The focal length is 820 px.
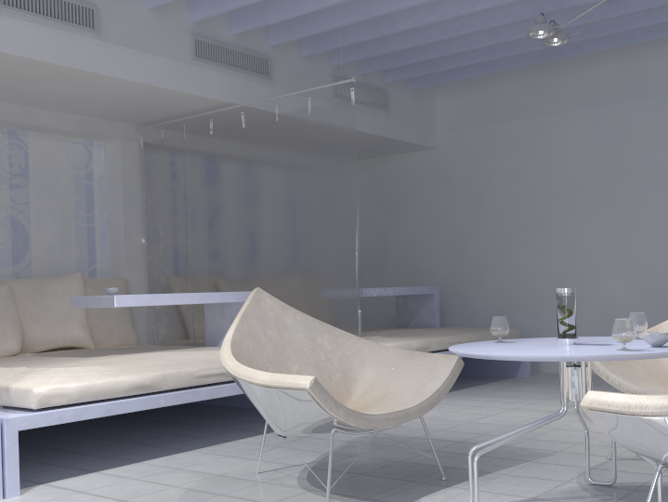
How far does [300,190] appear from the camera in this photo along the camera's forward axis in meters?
5.10

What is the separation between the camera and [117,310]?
5.75 m

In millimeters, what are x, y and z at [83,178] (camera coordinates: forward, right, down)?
(6008, -1799, -514)

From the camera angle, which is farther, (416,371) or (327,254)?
(327,254)

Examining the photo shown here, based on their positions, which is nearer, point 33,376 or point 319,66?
point 33,376

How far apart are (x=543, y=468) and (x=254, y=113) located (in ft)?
11.5

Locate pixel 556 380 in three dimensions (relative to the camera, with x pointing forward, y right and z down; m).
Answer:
(6.18, 1.69, 0.98)

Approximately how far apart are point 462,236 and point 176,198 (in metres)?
2.69

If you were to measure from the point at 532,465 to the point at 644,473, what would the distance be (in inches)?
17.1

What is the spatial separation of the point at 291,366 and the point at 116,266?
3.20 metres

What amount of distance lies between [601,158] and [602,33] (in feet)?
3.74

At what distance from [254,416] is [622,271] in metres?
3.24

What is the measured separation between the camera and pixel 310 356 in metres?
3.30

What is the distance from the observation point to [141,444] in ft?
13.4

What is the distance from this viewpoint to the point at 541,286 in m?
6.84

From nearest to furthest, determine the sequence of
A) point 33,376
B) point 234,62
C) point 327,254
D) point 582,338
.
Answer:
1. point 582,338
2. point 33,376
3. point 327,254
4. point 234,62

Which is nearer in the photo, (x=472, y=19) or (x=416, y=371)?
(x=416, y=371)

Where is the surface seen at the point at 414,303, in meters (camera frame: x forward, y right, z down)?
(7.07, 0.70, 0.45)

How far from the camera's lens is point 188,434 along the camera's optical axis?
4.35 m

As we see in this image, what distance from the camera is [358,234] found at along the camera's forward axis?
4849mm

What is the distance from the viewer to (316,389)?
256 cm

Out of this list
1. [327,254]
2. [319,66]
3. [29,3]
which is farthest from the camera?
[319,66]

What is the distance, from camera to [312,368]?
3.27 meters
